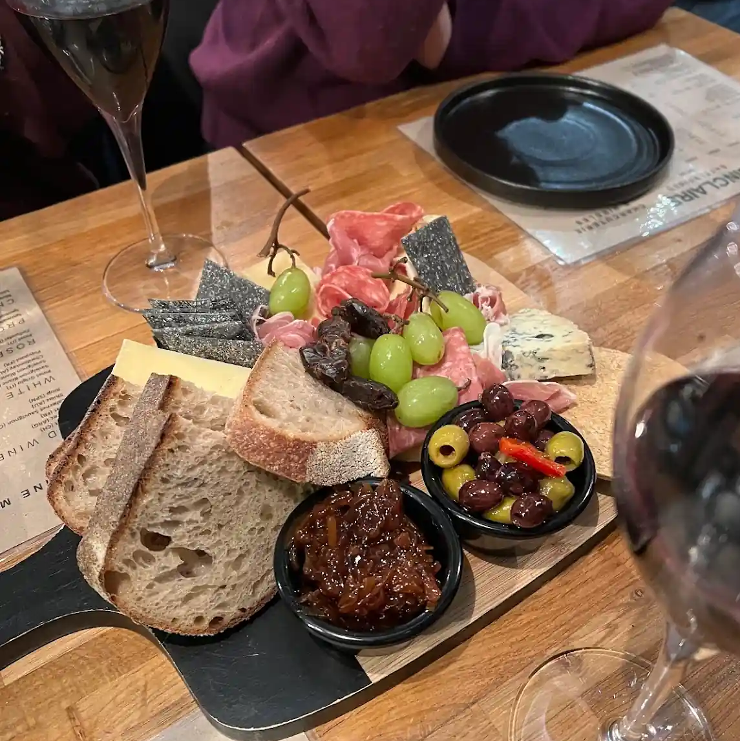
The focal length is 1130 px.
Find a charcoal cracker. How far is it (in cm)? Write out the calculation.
Location: (216, 348)
Edges: (161, 341), (259, 355)
Size in pixels = sqrt((259 - 161)^2 + (355 - 341)^2) = 99 px
Actual size ≈ 5.0 cm
Distance from the camera = focal length * actual size / size in pixels = 1130 * 5.0 / 99 = 57.1 cm
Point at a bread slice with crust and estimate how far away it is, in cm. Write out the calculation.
Location: (183, 527)
Edges: (155, 383), (203, 634)
Size in pixels = sqrt((203 - 155)^2 + (634 - 383)^2) = 256 px
Actual size ≈ 11.6 cm
Distance from the camera = focal length * actual size / size in pixels = 1130 * 11.6 / 256 = 51.2 cm
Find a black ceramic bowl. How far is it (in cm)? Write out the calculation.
Location: (396, 634)
Edges: (284, 599), (459, 546)
Size in pixels = sqrt((459 - 284)^2 + (599 - 546)^2) = 183 px
Actual size ≈ 8.1 cm
Distance from the camera = focal length * actual size / size in pixels = 1130 * 8.1 / 183 = 50.0 cm
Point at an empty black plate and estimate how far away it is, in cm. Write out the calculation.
Location: (554, 140)
Edges: (434, 127), (672, 153)
Size in pixels = sqrt((672 - 434)^2 + (153 - 127)^2) = 239 px
Actual size ≈ 16.7 cm
Distance from the camera = focal length * actual size / size in pixels = 1130 * 16.7 / 239 = 79.0 cm
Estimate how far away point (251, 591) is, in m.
0.519
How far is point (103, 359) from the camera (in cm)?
64.0
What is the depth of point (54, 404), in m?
0.615
